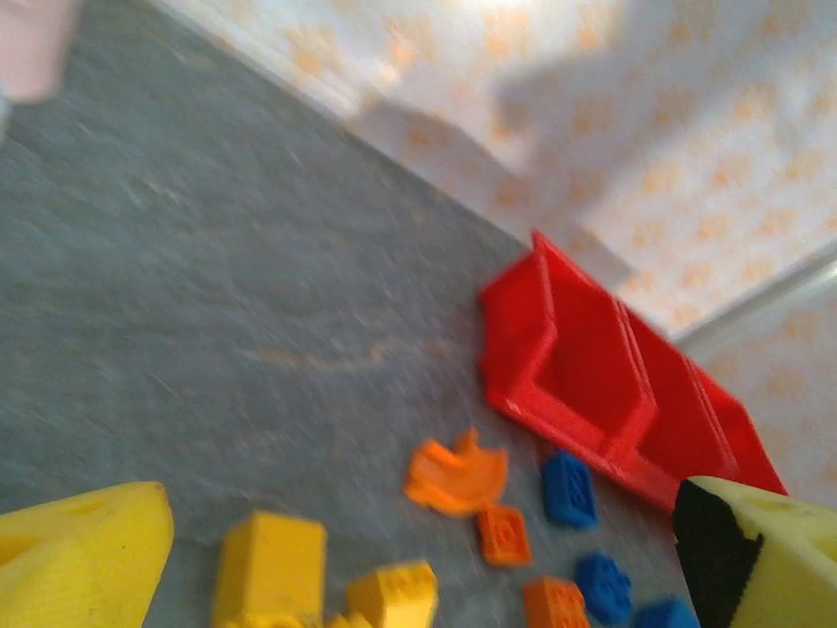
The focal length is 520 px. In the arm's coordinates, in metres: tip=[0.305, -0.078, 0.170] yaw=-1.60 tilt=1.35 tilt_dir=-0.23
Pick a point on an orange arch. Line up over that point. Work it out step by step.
Orange arch: at (454, 472)
Where the gripper would land: below the image
Gap right in the image ≈ 0.148 m
Gap up in the image ≈ 0.124 m
Image right, in the arm's axes = (cos(yaw), sin(yaw)) = (cos(-1.60), sin(-1.60)) = (-0.029, -1.000)
Image up, in the arm's axes = (-sin(yaw), cos(yaw)) = (1.000, -0.029)
Move = gap right × image right + gap up × image up = 0.148 × (-0.029, -1.000) + 0.124 × (1.000, -0.029) = (0.120, -0.152) m
Goal = tip + move = (0.305, -0.078) + (0.120, -0.152) = (0.425, -0.230) m
Distance to move = √(0.120² + (-0.152)²) = 0.194 m
Already lined up (within 0.02 m)? 0.194 ≥ 0.02, so no
